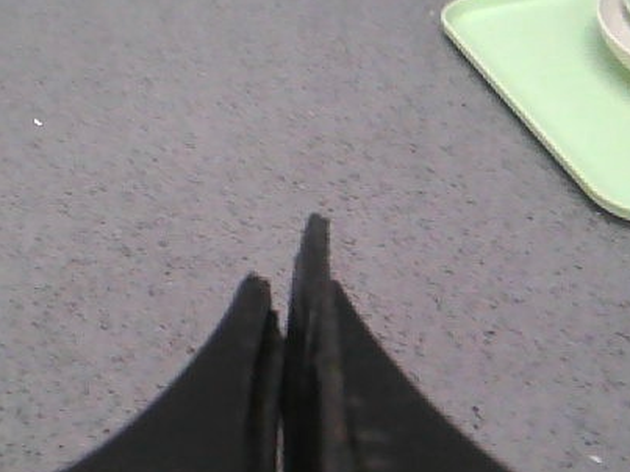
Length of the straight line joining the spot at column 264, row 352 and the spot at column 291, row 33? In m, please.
Estimated: 0.509 metres.
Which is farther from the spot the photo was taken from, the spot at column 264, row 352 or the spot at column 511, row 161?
The spot at column 511, row 161 is deeper.
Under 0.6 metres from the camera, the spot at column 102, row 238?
yes
